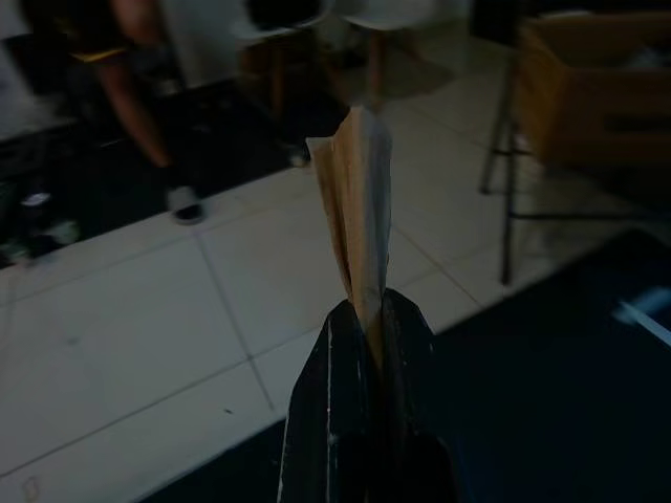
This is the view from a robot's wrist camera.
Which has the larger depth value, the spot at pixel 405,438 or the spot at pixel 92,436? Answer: the spot at pixel 92,436
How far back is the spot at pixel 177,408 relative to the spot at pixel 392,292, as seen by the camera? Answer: ~897 millimeters
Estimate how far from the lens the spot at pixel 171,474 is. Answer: ~892 millimeters
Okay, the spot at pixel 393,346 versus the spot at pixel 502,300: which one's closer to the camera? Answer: the spot at pixel 393,346
